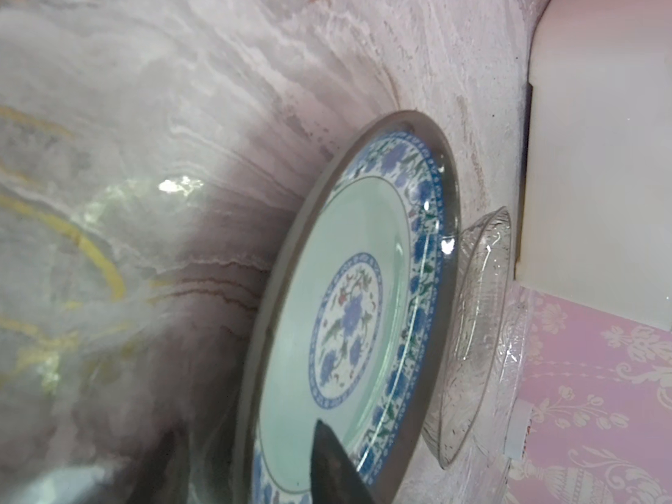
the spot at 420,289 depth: 21.0cm
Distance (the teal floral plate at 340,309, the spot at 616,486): 91.1cm
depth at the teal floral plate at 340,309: 15.0cm
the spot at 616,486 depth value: 85.5cm
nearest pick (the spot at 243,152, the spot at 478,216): The spot at 243,152
